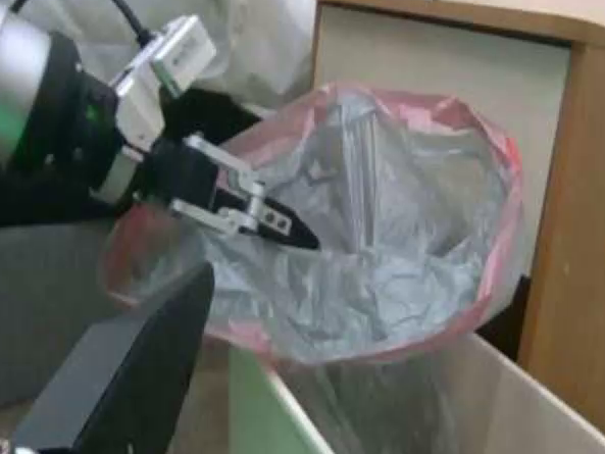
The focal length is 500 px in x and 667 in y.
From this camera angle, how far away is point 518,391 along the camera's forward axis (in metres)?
0.292

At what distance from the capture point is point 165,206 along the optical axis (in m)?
0.345

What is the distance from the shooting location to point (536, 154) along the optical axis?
39.3 cm

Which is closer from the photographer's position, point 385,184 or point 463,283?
point 463,283

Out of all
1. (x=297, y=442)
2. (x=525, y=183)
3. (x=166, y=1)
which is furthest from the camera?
(x=166, y=1)

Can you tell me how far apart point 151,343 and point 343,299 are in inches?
9.50

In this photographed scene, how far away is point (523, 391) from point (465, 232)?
9.9cm

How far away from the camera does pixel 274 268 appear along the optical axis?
0.352 metres

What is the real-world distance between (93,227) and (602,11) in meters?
0.722

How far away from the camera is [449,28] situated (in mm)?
455

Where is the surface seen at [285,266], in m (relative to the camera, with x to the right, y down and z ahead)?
(-0.011, 0.021, 0.355)

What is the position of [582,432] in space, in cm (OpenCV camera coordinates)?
(15.2, 8.4, 25.2)

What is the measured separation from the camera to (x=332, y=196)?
40.4 cm

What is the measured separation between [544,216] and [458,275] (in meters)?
0.139

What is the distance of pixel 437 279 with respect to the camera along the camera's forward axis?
317 millimetres

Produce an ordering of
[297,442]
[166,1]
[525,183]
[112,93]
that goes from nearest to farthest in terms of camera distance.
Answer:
[297,442] < [112,93] < [525,183] < [166,1]

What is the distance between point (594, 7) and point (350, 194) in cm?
49.8

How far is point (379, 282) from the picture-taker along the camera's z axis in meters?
0.333

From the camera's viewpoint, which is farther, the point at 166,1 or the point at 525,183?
the point at 166,1

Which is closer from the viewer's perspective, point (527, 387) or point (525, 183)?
point (527, 387)

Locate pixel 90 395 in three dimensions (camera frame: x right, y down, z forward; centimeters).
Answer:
(-3.3, 2.0, 8.4)

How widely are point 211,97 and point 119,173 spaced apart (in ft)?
1.236

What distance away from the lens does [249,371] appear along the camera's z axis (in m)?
0.318
